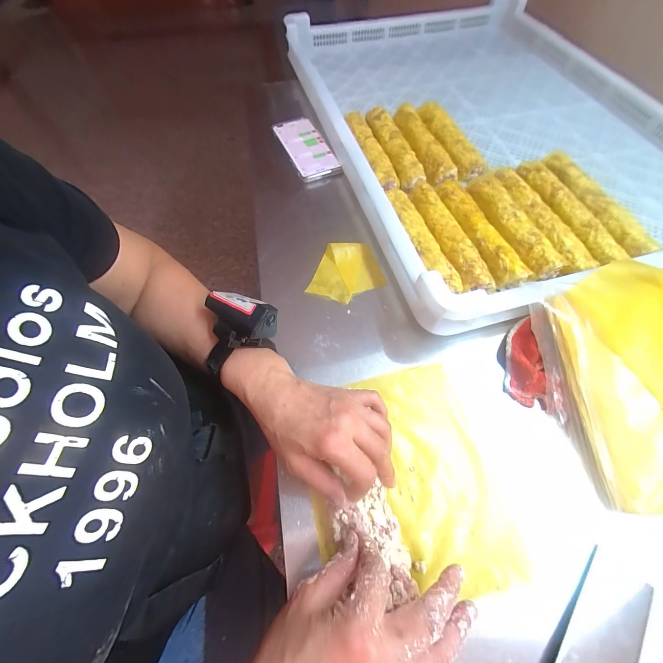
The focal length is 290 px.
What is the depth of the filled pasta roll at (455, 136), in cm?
49.4
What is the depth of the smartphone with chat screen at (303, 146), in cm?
51.4
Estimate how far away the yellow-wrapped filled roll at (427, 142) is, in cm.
49.2
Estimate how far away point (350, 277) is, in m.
0.398
